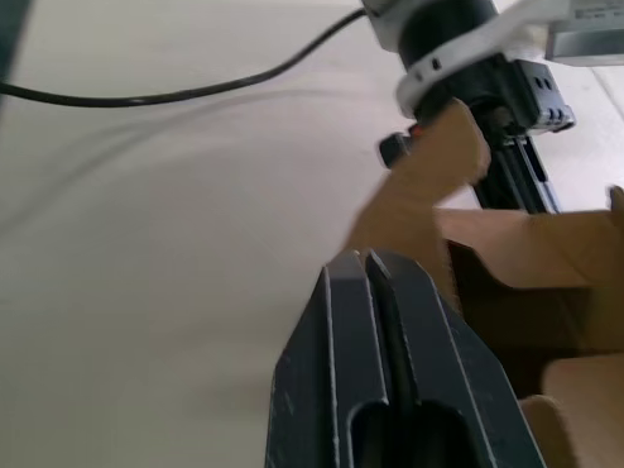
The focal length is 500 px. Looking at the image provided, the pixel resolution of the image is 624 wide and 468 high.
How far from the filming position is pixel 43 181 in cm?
22.6

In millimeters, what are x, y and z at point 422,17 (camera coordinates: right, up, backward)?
(48, 94, -214)

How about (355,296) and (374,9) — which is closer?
(355,296)

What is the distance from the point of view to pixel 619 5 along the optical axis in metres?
0.161

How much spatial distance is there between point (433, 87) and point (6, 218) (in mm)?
192

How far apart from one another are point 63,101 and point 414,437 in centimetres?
25.4

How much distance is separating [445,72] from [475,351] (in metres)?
0.162

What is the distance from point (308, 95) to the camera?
0.920ft

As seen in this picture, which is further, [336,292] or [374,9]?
[374,9]

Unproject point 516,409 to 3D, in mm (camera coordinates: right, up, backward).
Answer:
(25, -22, -60)

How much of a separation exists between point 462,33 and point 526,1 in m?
0.028

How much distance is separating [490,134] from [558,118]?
0.092 feet

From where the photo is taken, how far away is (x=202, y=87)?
0.271m

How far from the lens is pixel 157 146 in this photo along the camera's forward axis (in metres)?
0.246

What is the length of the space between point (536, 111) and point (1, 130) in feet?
0.796

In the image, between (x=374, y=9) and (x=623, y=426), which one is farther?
(x=374, y=9)

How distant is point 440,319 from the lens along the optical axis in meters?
0.069

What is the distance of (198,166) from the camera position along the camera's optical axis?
24.2 centimetres

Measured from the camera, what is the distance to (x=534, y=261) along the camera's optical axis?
0.130 metres

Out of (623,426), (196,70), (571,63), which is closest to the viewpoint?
(623,426)

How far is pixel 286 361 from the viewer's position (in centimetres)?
6.6

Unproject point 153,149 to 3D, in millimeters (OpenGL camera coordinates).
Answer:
(-79, 42, -245)

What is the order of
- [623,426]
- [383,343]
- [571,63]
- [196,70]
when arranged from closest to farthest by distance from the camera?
[383,343] → [623,426] → [571,63] → [196,70]
